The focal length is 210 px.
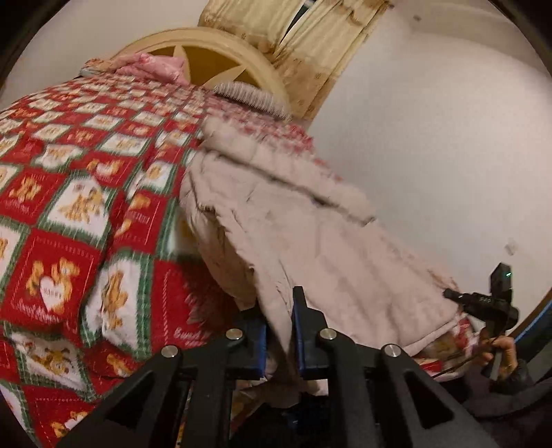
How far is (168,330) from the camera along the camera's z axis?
0.14m

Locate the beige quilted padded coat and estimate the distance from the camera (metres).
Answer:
(311, 241), 0.263 metres

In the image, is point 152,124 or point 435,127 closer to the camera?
point 152,124

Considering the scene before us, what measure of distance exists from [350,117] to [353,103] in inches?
6.86

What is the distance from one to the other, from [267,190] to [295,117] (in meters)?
1.91

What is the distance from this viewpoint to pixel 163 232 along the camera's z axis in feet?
0.63

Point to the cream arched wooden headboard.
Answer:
(214, 45)

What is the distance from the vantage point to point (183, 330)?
0.470ft

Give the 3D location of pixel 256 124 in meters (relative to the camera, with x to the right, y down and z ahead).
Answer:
(-0.107, -0.545, 0.924)

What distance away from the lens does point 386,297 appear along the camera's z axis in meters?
0.25

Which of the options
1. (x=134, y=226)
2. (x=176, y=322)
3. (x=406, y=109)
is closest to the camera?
(x=176, y=322)

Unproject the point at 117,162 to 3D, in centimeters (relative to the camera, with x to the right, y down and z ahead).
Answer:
(-23.1, -10.8, 22.7)

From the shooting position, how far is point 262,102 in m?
1.36

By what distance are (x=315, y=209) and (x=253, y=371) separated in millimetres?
320

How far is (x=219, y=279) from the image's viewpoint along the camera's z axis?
129 millimetres

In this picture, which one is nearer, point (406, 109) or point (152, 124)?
point (152, 124)

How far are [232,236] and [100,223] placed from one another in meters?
0.16

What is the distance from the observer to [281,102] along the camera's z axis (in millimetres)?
1681

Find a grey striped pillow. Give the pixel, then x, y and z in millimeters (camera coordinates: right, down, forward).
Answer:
[248, 95], at (-216, -1045, 1298)

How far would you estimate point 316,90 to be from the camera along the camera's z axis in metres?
1.67
